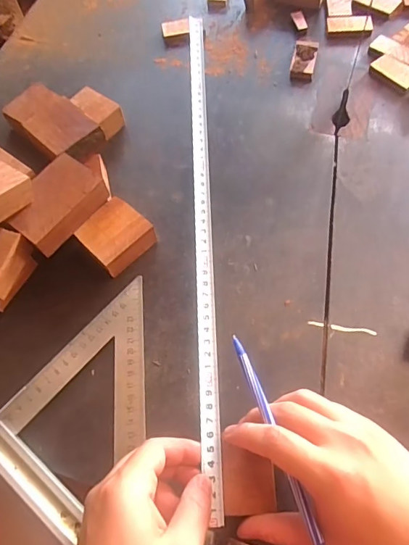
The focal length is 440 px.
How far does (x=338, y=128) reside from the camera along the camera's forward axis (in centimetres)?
48.9

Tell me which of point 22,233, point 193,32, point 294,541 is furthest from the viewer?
point 193,32

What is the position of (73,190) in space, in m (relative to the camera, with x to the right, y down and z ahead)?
(-0.120, -0.075, 0.399)

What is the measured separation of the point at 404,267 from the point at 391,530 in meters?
0.234

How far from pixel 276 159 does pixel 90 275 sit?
23.2cm

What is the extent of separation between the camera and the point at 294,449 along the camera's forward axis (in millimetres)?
263

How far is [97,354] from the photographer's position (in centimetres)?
38.5

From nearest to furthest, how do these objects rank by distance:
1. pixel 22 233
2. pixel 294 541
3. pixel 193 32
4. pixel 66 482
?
1. pixel 294 541
2. pixel 66 482
3. pixel 22 233
4. pixel 193 32

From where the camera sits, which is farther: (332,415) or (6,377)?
(6,377)

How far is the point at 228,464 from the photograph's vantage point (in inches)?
12.37

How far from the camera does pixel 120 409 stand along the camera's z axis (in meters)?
0.364

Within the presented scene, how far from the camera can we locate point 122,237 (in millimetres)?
407

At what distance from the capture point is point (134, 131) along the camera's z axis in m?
0.506

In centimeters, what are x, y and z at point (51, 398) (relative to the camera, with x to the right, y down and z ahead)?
(-13.0, 10.7, 37.0)

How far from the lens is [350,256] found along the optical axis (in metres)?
0.415

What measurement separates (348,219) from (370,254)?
0.140ft

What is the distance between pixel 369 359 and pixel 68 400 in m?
0.259

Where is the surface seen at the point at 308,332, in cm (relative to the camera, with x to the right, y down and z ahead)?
(9.2, 5.3, 38.4)

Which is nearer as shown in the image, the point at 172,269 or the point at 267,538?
the point at 267,538

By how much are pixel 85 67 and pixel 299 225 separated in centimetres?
35.3

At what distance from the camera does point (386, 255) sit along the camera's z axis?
41.4cm

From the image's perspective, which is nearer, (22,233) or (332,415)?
(332,415)

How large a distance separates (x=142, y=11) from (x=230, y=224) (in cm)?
36.7
